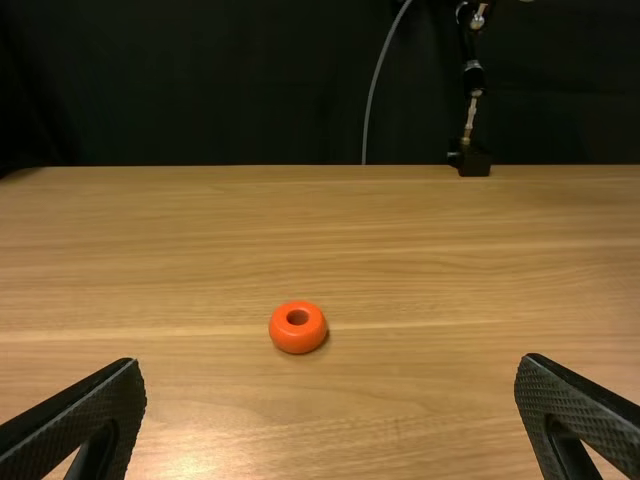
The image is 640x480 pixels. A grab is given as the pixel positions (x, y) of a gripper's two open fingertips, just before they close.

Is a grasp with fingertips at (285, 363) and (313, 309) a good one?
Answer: Yes

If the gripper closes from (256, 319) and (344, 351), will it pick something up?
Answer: Yes

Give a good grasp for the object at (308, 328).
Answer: [[255, 335], [338, 332]]

